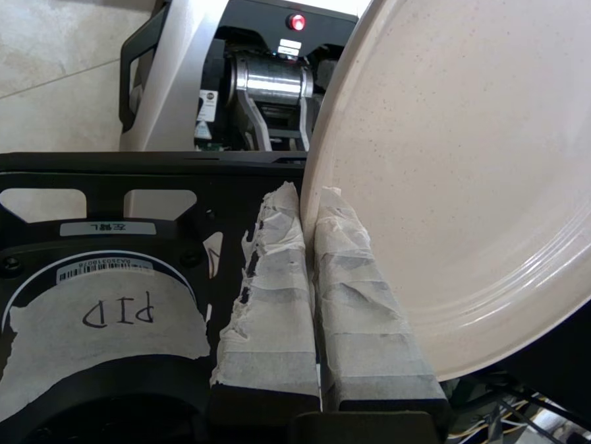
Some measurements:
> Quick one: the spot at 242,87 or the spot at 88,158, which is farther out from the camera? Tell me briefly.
the spot at 242,87
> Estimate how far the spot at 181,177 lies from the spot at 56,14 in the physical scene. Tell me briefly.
0.848 metres or so.
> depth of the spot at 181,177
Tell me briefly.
It's 0.203 metres away.
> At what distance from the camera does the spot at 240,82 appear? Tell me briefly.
Roughly 0.841 metres.
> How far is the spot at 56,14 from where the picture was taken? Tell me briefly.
About 0.825 metres.
